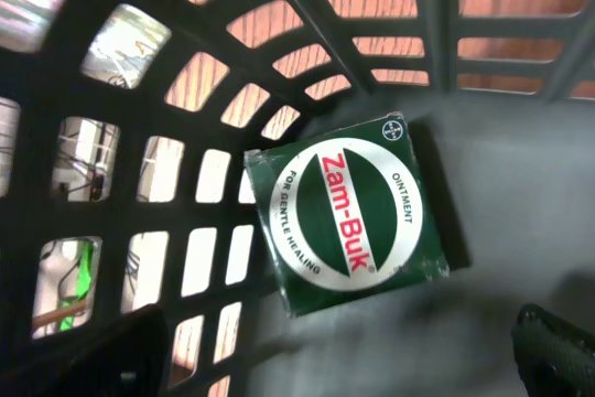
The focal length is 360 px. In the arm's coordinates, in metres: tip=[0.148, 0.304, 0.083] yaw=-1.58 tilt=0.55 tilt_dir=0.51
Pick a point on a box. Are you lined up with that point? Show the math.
Box: pixel (347, 220)
Where the gripper would land: (360, 295)
Error right in the picture ≈ -0.006 m
Error up in the picture ≈ 0.026 m
Picture right, in the arm's axes = (cos(yaw), sin(yaw)) = (cos(-1.58), sin(-1.58)) = (-0.009, -1.000)
Picture up, in the arm's axes = (-sin(yaw), cos(yaw)) = (1.000, -0.009)
Move = error right × picture right + error up × picture up = -0.006 × (-0.009, -1.000) + 0.026 × (1.000, -0.009) = (0.026, 0.006) m
Target = tip + move = (0.148, 0.304) + (0.026, 0.006) = (0.174, 0.310) m
Length of the move = √(0.026² + 0.006²) = 0.027 m
Lined up (within 0.02 m)? 0.027 ≥ 0.02, so no
